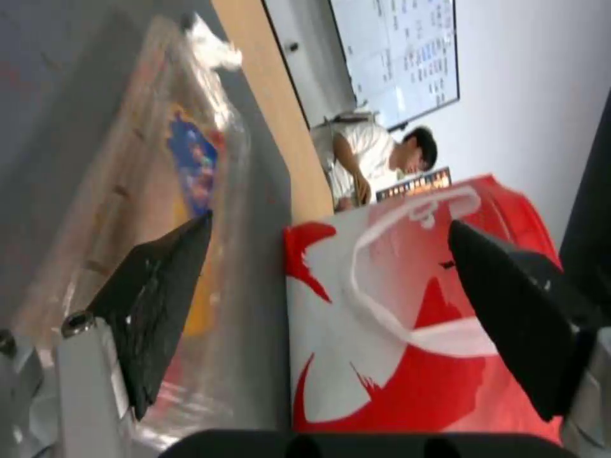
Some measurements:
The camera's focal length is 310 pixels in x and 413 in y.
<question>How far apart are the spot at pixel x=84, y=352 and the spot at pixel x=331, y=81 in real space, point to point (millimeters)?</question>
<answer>3231 mm</answer>
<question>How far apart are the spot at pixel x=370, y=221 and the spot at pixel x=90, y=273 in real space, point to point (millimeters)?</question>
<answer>285 mm</answer>
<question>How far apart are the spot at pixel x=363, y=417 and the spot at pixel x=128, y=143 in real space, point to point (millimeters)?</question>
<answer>261 mm</answer>
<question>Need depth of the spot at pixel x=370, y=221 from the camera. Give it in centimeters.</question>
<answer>37.2 cm</answer>
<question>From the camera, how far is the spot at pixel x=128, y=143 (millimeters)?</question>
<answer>212 mm</answer>
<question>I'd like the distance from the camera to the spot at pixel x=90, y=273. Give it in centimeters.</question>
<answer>16.7 cm</answer>
